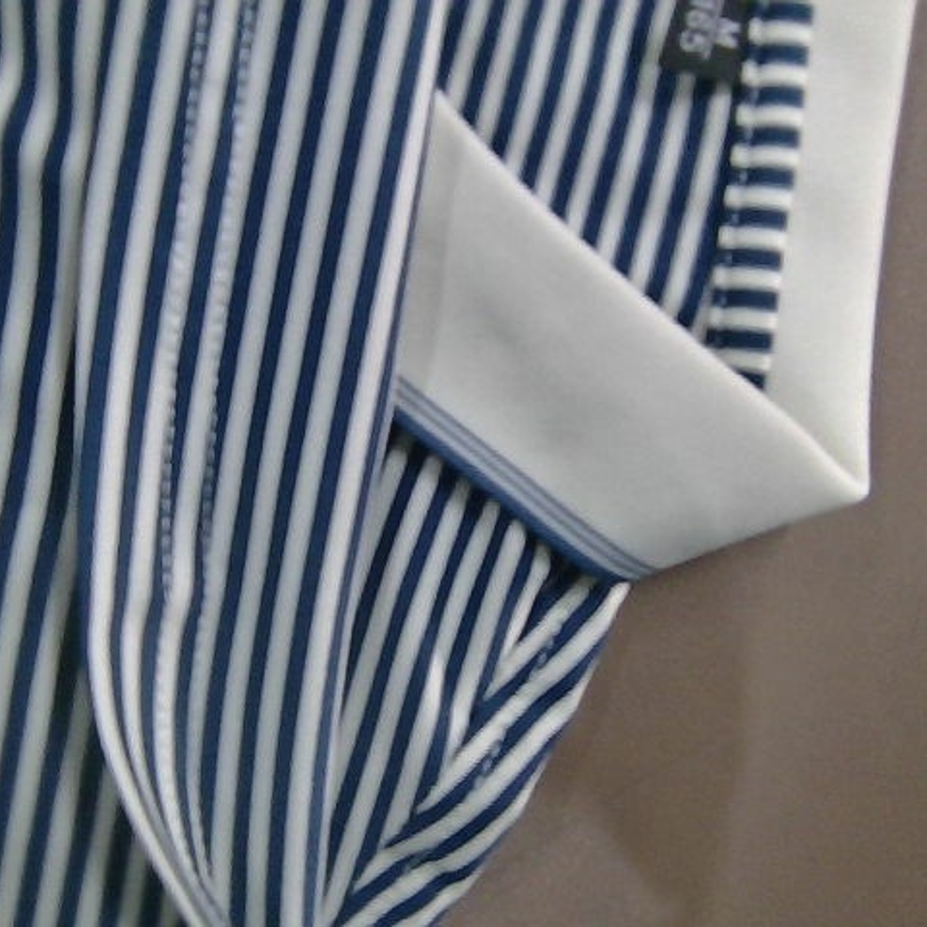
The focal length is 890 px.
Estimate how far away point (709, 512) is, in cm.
14.5
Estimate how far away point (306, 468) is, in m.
0.14
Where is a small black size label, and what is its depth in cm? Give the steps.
Pixel: (705, 37)
Edges: (668, 31), (742, 42)
Span in pixels = sqrt((742 - 668)^2 + (42 - 31)^2) = 75 px
Physical span: about 1.3 cm
Depth = focal length * physical span / span in pixels = 890 * 1.3 / 75 = 15.4 cm
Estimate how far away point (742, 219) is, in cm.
14.7
